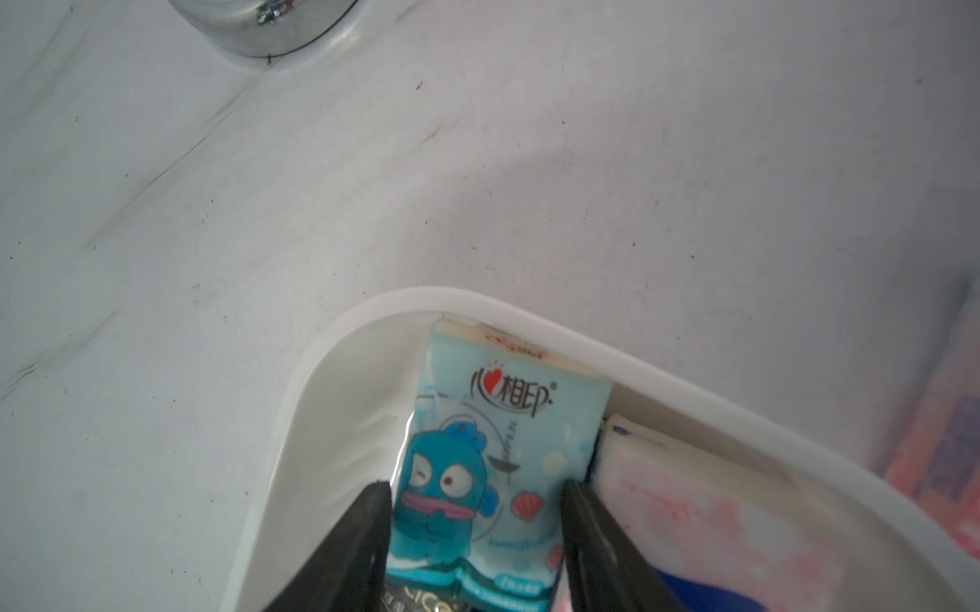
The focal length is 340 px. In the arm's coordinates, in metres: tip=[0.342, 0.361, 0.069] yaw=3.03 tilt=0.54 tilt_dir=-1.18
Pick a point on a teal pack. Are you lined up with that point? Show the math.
Teal pack: at (510, 424)
Spot straight below the gripper: (481, 501)
Gap right in the image: about 0.009 m
Gap up in the image: about 0.022 m
Image right, in the arm's axes = (cos(yaw), sin(yaw)) = (cos(3.03), sin(3.03)) = (-0.994, 0.111)
Image up, in the arm's axes = (-sin(yaw), cos(yaw)) = (-0.111, -0.994)
Move = gap right * image right + gap up * image up = 0.009 * (-0.994, 0.111) + 0.022 * (-0.111, -0.994) = (-0.011, -0.021) m
Target = tip + move = (0.342, 0.361) + (-0.011, -0.021) = (0.331, 0.340) m
Length of the move = sqrt((-0.011)^2 + (-0.021)^2) = 0.024 m
Lined up (within 0.02 m)? 0.024 >= 0.02, so no
